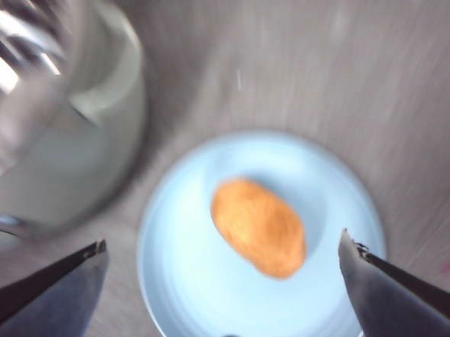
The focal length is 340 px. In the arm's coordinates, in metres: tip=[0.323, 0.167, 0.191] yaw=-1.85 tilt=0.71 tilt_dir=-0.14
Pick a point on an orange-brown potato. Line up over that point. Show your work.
Orange-brown potato: pixel (255, 221)
Going straight down, the gripper lands at: (247, 278)
Offset right in the picture ≈ 0.010 m
Offset up in the picture ≈ 0.037 m
Picture right, in the arm's axes = (cos(yaw), sin(yaw)) = (cos(-1.85), sin(-1.85)) = (-0.276, -0.961)
Picture up, in the arm's axes = (-sin(yaw), cos(yaw)) = (0.961, -0.276)
Move = offset right * picture right + offset up * picture up = 0.010 * (-0.276, -0.961) + 0.037 * (0.961, -0.276) = (0.033, -0.020) m
Target = tip + move = (0.323, 0.167) + (0.033, -0.020) = (0.356, 0.147) m
Distance to move = sqrt(0.033^2 + (-0.020)^2) = 0.039 m
Lined up to begin with (within 0.02 m)? 0.039 >= 0.02, so no
